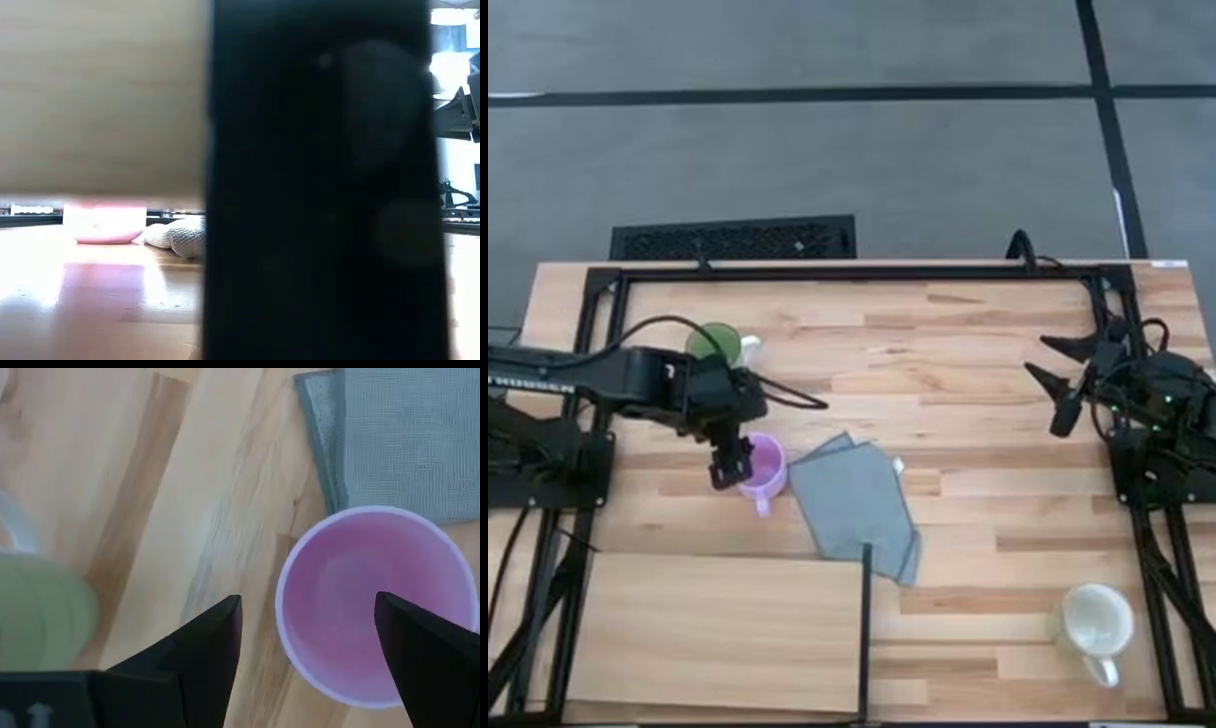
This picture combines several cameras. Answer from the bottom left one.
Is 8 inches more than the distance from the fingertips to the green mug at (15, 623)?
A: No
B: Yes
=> B
